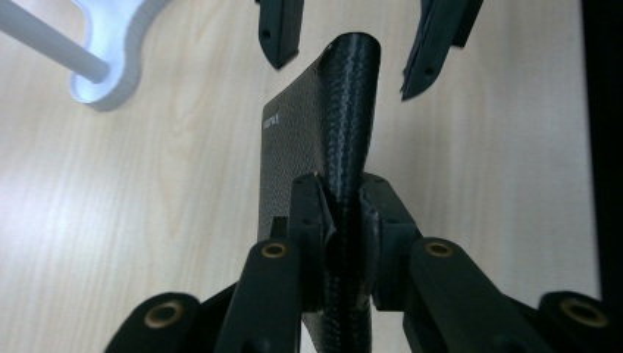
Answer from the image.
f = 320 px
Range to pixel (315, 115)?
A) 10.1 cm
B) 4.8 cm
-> A)
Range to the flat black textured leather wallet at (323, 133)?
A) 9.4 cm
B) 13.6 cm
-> A)
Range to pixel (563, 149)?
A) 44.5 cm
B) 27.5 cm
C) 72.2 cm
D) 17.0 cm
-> D)
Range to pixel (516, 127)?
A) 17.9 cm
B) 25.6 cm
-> A)
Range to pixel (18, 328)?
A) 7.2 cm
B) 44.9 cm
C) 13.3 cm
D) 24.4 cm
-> D)
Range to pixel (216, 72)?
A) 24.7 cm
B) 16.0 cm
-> A)
